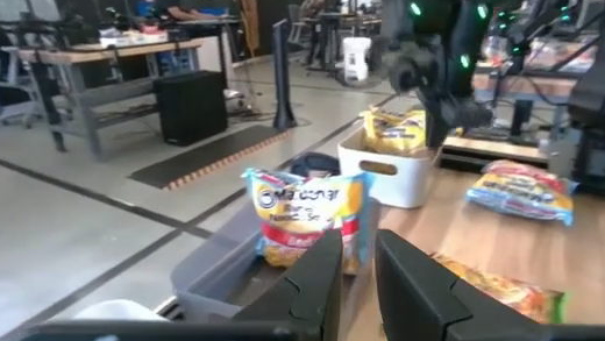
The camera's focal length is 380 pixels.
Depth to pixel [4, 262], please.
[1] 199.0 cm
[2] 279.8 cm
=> 1
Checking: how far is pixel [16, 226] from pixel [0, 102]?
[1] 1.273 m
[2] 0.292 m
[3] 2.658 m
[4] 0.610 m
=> 3
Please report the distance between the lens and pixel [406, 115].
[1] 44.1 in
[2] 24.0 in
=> 2
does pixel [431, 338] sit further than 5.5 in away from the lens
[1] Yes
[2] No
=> 2
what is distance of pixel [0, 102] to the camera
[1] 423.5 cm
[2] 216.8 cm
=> 1
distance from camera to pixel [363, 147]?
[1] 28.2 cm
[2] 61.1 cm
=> 2
